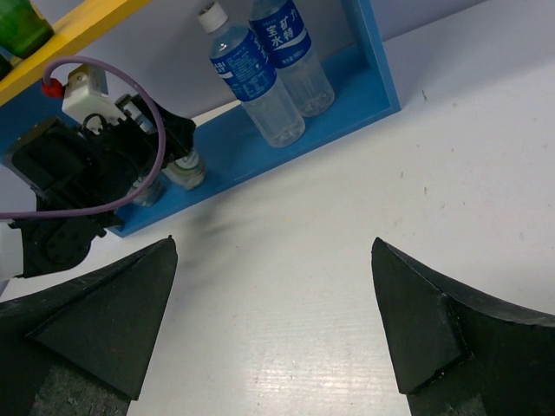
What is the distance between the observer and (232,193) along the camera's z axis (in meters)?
0.531

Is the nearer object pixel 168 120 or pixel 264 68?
pixel 264 68

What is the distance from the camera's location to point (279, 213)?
0.462 meters

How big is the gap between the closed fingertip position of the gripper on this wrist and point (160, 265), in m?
0.046

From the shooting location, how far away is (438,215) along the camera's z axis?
35.8 centimetres

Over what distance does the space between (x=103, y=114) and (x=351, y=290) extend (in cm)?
35.5

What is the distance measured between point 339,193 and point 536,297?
227 millimetres

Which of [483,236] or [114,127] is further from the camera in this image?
[114,127]

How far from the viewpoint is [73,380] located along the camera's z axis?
0.079m

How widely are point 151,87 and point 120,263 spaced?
673 mm

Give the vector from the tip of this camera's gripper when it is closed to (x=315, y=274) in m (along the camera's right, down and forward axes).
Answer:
(0.040, 0.058, 0.237)

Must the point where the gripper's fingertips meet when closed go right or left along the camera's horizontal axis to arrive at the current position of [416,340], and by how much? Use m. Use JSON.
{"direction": "right", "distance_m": 0.043}

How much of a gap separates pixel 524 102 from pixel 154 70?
0.611 metres

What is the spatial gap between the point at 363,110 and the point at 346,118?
2.6 centimetres

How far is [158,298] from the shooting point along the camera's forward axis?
0.130m

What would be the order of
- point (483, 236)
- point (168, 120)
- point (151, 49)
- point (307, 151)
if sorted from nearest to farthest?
point (483, 236), point (168, 120), point (307, 151), point (151, 49)

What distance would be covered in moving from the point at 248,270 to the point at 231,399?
145 mm

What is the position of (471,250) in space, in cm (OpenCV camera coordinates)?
(17.8, 4.1, 32.4)

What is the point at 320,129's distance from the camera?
0.504 meters

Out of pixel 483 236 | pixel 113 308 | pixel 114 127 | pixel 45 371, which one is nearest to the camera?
pixel 45 371

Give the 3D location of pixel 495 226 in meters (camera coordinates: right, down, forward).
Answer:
(0.203, 0.019, 0.325)

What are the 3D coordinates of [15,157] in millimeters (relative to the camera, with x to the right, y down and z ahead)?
(-265, -48, 332)

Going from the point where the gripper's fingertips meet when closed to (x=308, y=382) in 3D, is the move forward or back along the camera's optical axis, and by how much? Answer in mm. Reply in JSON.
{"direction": "forward", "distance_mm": 175}

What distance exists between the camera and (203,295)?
0.444 m

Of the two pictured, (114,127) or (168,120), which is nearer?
(114,127)

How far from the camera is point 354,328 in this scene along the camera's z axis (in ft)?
1.093

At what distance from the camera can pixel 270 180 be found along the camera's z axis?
19.98 inches
